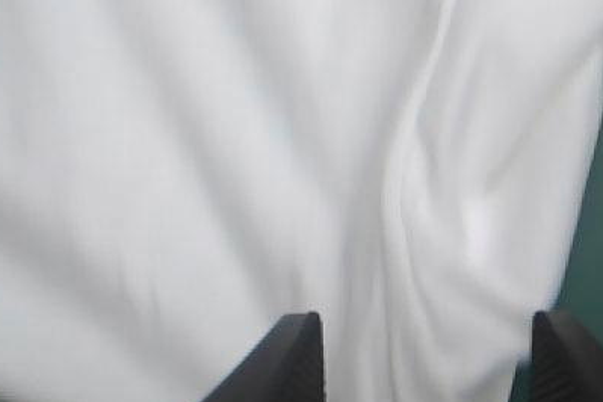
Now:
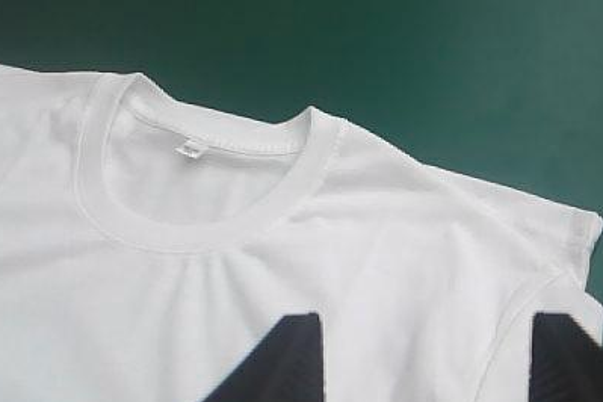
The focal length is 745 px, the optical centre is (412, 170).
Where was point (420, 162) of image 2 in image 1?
out of view
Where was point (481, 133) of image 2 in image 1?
out of view
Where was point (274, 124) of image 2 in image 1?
out of view
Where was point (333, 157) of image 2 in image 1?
out of view
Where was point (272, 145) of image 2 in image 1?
out of view
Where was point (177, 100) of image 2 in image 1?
out of view
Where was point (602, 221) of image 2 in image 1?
out of view
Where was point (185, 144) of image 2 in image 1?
out of view
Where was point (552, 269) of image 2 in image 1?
out of view
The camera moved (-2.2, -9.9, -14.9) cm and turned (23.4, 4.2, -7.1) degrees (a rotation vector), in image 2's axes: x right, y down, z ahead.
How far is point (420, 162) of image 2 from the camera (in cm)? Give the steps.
In image 1: out of view, so can't triangulate
Estimated depth ≈ 50.7 cm
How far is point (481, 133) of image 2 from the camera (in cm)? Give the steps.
In image 1: out of view, so can't triangulate
Estimated depth ≈ 52.2 cm
